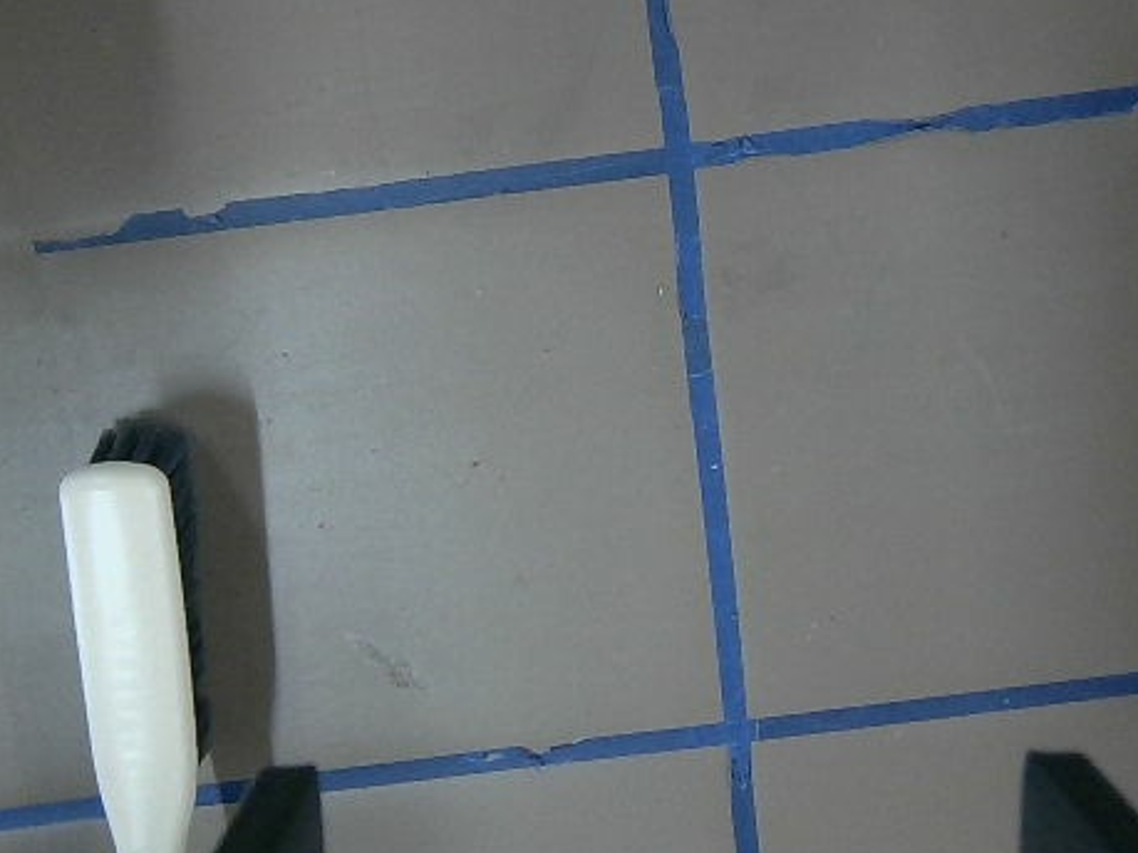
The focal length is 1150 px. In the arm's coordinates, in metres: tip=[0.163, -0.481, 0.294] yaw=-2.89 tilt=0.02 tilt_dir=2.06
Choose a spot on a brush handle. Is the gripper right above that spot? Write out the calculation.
Brush handle: at (117, 519)
Spot straight below the gripper: (607, 419)
Error right in the image ≈ -0.173 m
Error up in the image ≈ -0.023 m
Image right, in the arm's axes = (cos(yaw), sin(yaw)) = (cos(-2.89), sin(-2.89)) = (-0.969, -0.249)
Image up, in the arm's axes = (-sin(yaw), cos(yaw)) = (0.249, -0.969)
Move = error right × image right + error up × image up = -0.173 × (-0.969, -0.249) + (-0.023) × (0.249, -0.969) = (0.162, 0.065) m
New position = tip + move = (0.163, -0.481) + (0.162, 0.065) = (0.325, -0.416) m
Distance to move = √(0.162² + 0.065²) = 0.175 m
Lined up (within 0.02 m)? 0.175 ≥ 0.02, so no
